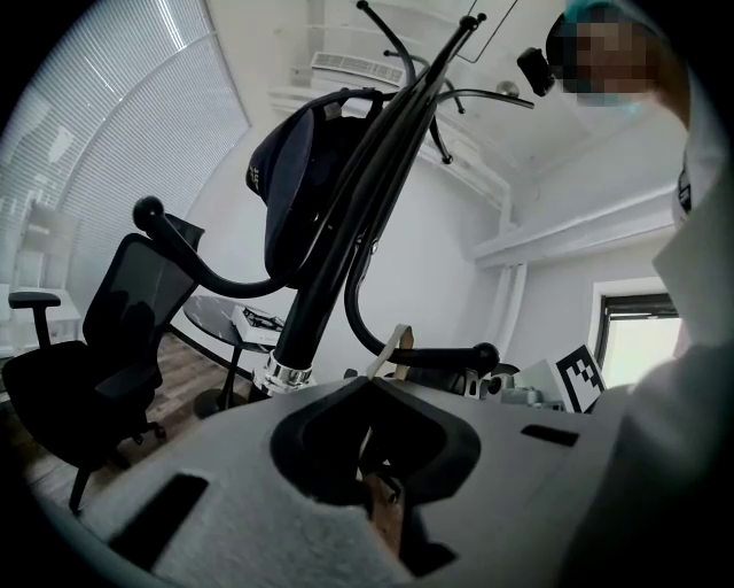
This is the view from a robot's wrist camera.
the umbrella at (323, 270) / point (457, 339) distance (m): 1.90
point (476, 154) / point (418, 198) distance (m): 0.79
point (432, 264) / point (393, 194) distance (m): 1.68
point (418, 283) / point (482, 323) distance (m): 0.93
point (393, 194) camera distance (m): 0.14
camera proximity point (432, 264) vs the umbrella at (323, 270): umbrella at (323, 270)
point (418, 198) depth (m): 1.70
